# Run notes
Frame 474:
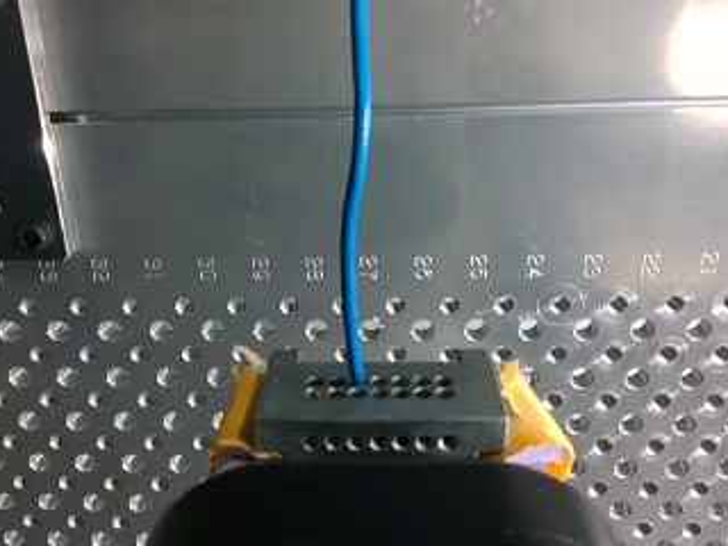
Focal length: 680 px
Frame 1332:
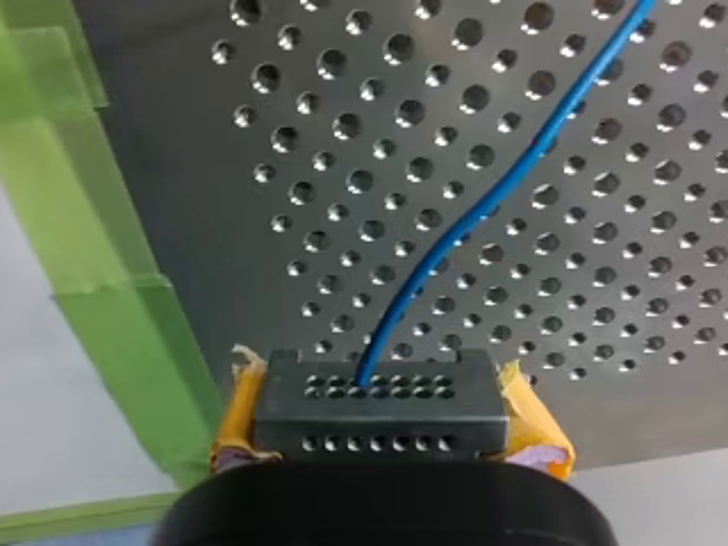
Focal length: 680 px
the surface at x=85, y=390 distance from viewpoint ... 29.1 centimetres
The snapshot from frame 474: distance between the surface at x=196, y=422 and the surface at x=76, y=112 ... 12.5 centimetres
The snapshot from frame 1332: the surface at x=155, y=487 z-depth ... 33.5 centimetres
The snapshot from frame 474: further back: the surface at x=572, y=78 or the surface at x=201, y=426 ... The surface at x=201, y=426
